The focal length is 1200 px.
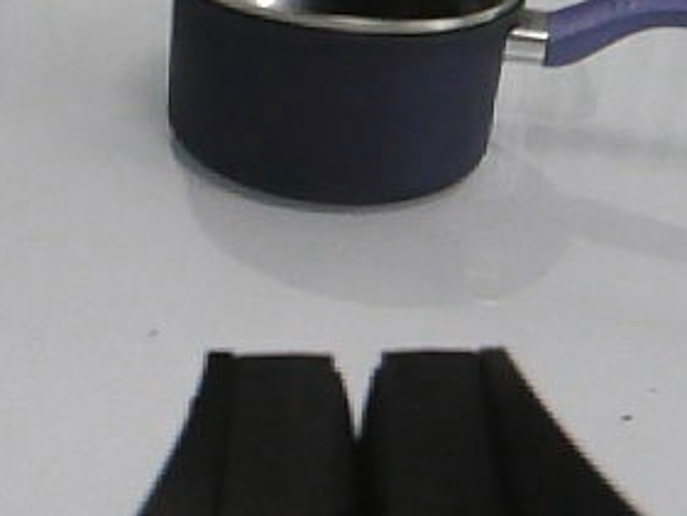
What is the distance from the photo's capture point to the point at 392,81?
50.7 centimetres

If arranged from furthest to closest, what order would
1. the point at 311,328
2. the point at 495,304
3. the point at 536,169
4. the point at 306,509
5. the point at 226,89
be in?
the point at 536,169, the point at 226,89, the point at 495,304, the point at 311,328, the point at 306,509

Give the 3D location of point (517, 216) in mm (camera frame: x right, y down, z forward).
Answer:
(80, -19, 556)

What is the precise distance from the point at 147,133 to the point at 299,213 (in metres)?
0.100

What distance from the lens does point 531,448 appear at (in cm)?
9.8

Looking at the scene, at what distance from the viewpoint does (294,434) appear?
0.100 m

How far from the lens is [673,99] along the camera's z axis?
701 millimetres

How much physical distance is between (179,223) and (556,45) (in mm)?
196

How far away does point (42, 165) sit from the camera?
54.5 centimetres

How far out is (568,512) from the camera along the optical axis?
0.090 meters

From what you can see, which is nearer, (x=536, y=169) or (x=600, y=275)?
(x=600, y=275)

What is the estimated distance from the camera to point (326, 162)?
524mm

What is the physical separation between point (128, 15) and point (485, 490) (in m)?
0.653

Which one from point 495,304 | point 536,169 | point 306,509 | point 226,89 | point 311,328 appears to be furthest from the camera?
point 536,169

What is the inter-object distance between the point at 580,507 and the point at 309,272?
1.322 feet

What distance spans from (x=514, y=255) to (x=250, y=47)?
145mm

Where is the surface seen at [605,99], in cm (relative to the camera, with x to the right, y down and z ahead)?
(15.1, -9.1, 68.9)

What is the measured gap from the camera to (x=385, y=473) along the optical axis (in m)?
0.098

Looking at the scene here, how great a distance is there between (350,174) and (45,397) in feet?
0.584

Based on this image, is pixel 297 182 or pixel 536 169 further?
pixel 536 169

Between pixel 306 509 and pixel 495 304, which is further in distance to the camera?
pixel 495 304

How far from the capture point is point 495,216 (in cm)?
55.4

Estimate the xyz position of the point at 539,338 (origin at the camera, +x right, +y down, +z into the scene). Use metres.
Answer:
(0.076, 0.031, 0.473)
